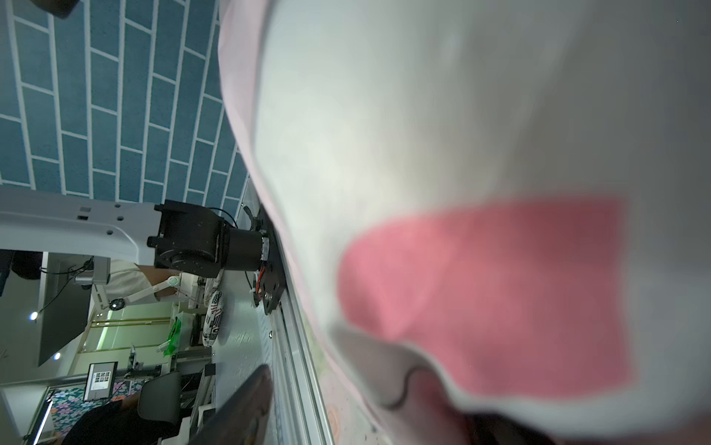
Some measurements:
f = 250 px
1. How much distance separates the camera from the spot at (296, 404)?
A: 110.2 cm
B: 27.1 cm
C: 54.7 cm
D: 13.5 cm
B: 27.1 cm
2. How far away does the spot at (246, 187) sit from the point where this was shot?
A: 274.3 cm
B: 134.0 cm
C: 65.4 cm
C: 65.4 cm
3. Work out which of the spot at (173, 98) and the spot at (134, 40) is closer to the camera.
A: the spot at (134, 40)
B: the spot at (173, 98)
A: the spot at (134, 40)
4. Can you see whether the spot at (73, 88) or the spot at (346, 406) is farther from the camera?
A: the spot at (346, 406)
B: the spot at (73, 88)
B: the spot at (73, 88)
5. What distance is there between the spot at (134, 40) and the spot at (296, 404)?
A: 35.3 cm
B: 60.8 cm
B: 60.8 cm
